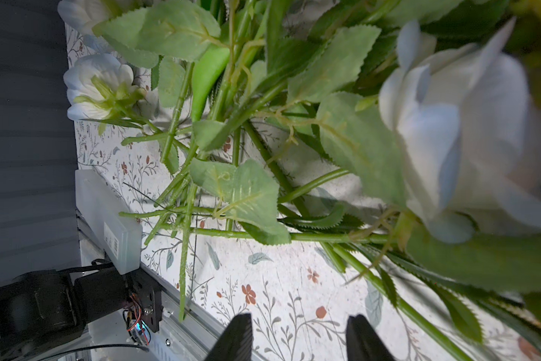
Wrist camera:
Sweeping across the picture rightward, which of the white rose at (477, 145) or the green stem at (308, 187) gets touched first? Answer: the green stem
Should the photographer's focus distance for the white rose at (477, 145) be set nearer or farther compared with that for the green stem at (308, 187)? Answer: nearer
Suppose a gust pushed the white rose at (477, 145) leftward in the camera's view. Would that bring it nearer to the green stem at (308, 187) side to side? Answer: yes
